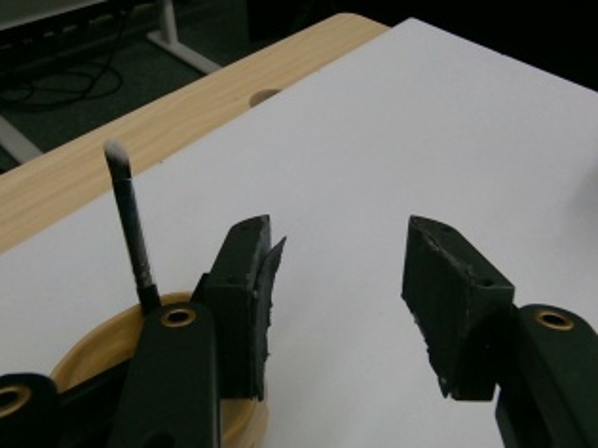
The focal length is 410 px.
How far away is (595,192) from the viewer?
34.3cm

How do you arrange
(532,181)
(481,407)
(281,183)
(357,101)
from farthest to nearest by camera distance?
(357,101) → (532,181) → (281,183) → (481,407)

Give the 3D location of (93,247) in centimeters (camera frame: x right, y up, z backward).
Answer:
(-13.7, -1.6, -27.4)

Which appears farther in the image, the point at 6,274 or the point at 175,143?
the point at 175,143

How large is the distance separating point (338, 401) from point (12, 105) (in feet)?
5.660

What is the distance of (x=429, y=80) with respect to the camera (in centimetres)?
44.2

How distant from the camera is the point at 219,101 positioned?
42.5cm

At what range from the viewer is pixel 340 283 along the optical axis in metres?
0.268

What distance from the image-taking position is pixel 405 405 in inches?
8.64

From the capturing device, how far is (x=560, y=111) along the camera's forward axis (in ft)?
1.382

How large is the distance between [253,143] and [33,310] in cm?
20.2

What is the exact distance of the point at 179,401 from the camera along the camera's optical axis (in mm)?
52

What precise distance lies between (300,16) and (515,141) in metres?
1.382

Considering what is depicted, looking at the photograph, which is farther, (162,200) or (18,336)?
(162,200)

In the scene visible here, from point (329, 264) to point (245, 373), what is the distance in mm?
203

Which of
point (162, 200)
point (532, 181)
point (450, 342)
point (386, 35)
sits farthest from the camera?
point (386, 35)

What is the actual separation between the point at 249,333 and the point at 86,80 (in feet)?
6.016

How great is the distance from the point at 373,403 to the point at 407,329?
5.1 centimetres

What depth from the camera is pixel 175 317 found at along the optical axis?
0.071 metres

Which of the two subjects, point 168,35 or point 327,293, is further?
point 168,35

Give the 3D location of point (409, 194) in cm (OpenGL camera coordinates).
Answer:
(8.8, 2.3, -32.6)

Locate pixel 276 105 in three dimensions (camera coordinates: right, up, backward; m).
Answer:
(-0.022, 0.113, -0.392)

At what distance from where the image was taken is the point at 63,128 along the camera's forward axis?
1419mm
